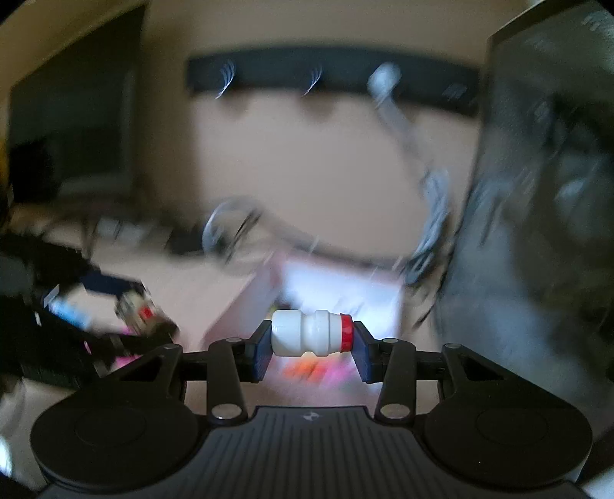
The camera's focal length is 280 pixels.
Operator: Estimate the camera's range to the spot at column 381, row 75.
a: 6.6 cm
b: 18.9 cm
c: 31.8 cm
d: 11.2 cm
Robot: c
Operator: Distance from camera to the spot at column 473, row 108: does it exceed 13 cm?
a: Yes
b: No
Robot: a
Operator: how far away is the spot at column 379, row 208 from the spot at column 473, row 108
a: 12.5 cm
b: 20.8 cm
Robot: b
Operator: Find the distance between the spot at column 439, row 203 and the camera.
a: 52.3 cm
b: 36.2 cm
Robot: b
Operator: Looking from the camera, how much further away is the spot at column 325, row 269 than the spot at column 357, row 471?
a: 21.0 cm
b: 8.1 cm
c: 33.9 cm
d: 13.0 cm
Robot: c
